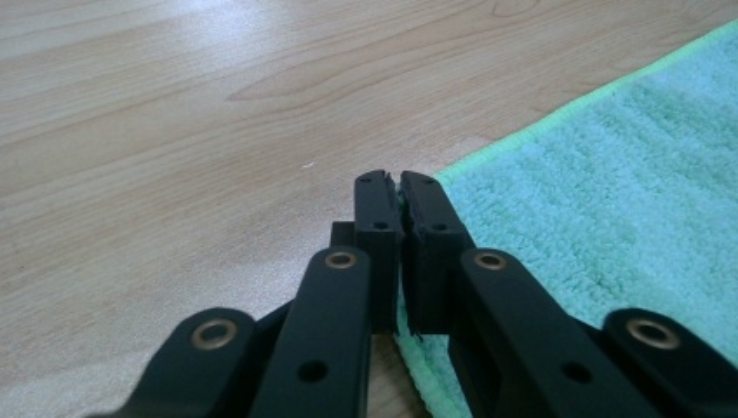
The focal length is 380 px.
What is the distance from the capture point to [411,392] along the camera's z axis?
89 millimetres

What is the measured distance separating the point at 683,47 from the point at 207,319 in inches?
9.18

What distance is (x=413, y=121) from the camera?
0.456 feet

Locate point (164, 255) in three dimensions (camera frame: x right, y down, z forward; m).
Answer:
(-0.057, 0.013, 0.105)

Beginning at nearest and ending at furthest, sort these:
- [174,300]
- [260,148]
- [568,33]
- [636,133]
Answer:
[174,300]
[260,148]
[636,133]
[568,33]

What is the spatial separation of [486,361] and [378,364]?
0.111 ft

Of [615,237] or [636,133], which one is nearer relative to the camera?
[615,237]

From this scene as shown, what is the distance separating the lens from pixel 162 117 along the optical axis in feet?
0.41

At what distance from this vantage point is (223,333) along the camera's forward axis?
0.06 meters

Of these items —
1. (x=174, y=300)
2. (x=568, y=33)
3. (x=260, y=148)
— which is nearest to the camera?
(x=174, y=300)

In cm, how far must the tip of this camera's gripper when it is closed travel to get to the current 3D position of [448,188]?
1.9

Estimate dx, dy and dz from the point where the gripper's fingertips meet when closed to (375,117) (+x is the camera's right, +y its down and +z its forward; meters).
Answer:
(-0.003, -0.029, 0.030)

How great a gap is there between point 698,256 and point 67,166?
0.621ft

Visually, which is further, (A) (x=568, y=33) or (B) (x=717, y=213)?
(A) (x=568, y=33)

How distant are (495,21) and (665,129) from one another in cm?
8.5

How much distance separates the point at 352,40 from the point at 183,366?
0.14 m

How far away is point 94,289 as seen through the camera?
9.8 cm

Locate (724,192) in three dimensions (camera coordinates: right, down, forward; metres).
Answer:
(0.122, -0.006, 0.129)

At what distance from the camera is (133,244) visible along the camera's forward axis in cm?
10.5

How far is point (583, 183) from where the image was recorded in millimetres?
122

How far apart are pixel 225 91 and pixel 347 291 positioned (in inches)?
3.90

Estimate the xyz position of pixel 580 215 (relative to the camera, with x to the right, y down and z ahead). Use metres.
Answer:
(0.064, 0.002, 0.114)

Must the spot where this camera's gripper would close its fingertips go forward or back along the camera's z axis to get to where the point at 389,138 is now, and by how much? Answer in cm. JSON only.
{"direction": "forward", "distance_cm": 2.6}

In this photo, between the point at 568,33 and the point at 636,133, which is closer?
the point at 636,133

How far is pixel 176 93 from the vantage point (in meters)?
0.13

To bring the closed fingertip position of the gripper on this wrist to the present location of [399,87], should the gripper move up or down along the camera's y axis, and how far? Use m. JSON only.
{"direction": "up", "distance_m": 0.042}

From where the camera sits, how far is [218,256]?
107mm
